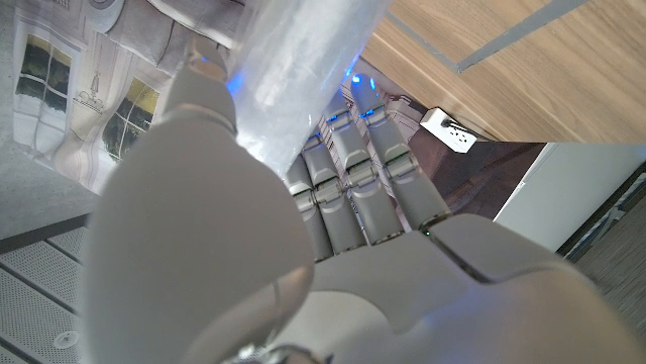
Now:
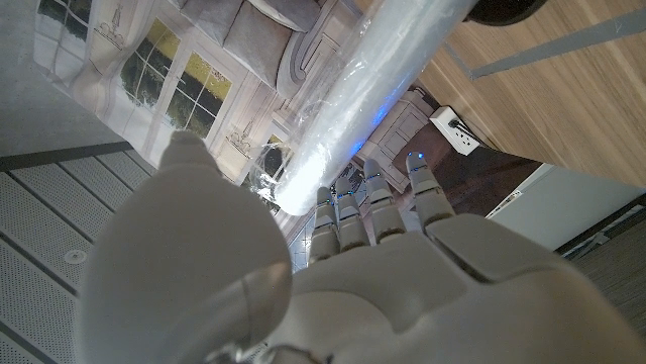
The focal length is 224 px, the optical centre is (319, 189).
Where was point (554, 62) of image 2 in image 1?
[553, 27]
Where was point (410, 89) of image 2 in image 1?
[394, 98]
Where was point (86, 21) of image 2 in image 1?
[65, 93]
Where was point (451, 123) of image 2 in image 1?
[444, 123]
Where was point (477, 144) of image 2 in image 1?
[474, 139]
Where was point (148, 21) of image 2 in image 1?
[127, 82]
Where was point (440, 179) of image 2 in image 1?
[441, 181]
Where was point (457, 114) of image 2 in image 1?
[448, 113]
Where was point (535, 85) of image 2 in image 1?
[532, 60]
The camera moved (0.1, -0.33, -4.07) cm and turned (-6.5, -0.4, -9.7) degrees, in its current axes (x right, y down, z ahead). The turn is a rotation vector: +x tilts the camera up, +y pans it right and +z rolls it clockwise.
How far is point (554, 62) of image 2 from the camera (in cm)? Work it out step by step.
Match in image 1: (553, 27)
Lens distortion: small, but non-square pixels can throw off triangulation
Estimated depth ~ 25.7 cm
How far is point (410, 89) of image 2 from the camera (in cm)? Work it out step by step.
Match in image 1: (394, 98)
Lens distortion: small, but non-square pixels can throw off triangulation
Estimated depth ~ 70.9 cm
